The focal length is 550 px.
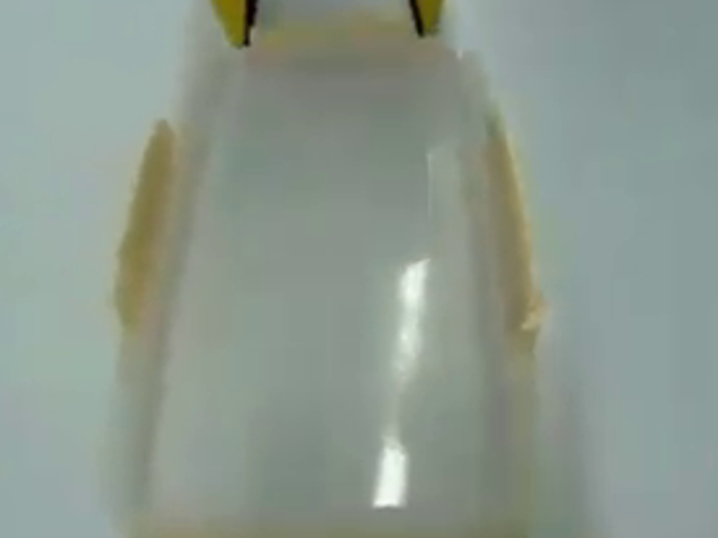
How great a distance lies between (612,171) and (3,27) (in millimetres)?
312

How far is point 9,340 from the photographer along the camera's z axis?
152 millimetres

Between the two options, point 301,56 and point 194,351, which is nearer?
point 194,351

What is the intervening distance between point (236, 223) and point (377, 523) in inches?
3.78

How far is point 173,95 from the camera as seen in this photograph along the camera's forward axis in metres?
0.198

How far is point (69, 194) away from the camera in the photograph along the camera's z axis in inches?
7.02

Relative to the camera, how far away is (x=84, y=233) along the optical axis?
16.9cm

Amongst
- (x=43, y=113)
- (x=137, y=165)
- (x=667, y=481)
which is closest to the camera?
(x=667, y=481)

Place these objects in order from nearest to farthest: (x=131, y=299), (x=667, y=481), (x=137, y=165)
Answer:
(x=667, y=481)
(x=131, y=299)
(x=137, y=165)

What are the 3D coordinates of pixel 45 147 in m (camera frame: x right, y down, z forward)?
(-0.123, -0.050, 0.192)

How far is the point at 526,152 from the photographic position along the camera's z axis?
0.575ft

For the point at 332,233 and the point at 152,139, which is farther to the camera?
the point at 152,139

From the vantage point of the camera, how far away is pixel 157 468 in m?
0.131

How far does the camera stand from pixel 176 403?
140 mm

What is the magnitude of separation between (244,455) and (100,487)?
4.2 centimetres

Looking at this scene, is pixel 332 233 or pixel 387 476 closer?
pixel 387 476

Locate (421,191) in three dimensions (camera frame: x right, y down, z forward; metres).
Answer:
(0.019, -0.024, 0.168)

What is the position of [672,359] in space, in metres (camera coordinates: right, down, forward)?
(0.090, 0.024, 0.139)

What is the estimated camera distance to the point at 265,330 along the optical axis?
0.489ft

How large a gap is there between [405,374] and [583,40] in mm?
160

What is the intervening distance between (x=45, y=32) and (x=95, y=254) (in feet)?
0.514

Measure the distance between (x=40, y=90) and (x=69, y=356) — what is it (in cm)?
13.6

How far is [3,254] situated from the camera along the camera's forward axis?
168mm
